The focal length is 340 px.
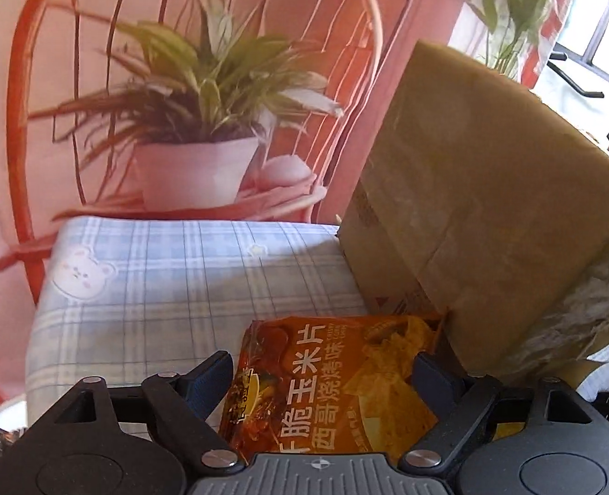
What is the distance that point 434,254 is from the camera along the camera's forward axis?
0.208m

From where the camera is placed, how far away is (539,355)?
0.170 metres

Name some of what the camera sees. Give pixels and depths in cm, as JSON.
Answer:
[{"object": "cardboard box", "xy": [489, 222], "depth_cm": 16.6}, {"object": "corn chip bag", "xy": [328, 379], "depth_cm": 16.4}, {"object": "checked cloth", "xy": [180, 282], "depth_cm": 26.9}]

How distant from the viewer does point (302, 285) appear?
301 millimetres

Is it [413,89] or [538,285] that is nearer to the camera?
[538,285]

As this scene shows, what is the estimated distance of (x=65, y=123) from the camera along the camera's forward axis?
238 millimetres

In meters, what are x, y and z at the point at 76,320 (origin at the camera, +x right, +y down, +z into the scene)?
(-0.172, 0.051, 0.213)

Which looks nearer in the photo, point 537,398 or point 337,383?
point 537,398

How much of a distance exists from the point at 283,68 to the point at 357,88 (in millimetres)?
114

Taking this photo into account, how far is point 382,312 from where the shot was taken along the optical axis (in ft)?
0.885

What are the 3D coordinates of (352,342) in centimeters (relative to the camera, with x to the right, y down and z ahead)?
(2.5, 5.0, 17.8)

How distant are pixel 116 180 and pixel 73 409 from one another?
294mm

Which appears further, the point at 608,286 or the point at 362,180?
the point at 362,180

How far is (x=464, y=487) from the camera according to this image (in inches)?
1.79

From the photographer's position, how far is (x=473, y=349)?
0.170 metres

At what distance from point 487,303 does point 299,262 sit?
18.8cm

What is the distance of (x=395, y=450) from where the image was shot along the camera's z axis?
0.137 metres

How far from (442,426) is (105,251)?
0.295 meters
